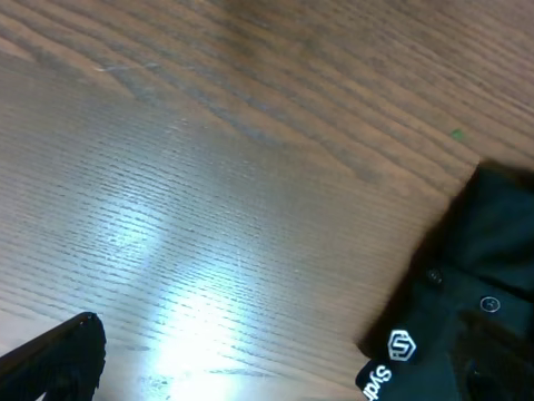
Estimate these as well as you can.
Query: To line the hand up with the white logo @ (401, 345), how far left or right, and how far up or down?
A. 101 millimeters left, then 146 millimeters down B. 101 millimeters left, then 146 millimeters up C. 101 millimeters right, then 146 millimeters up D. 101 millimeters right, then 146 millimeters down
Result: D.
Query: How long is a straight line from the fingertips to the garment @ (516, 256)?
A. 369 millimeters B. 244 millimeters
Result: B.
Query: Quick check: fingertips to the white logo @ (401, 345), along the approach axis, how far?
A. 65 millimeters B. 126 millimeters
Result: B.
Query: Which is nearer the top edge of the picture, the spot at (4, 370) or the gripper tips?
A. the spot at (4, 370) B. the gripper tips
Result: B.
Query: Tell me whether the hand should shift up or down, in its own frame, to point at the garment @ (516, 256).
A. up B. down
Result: B.
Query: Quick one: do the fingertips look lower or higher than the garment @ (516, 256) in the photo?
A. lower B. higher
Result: A.
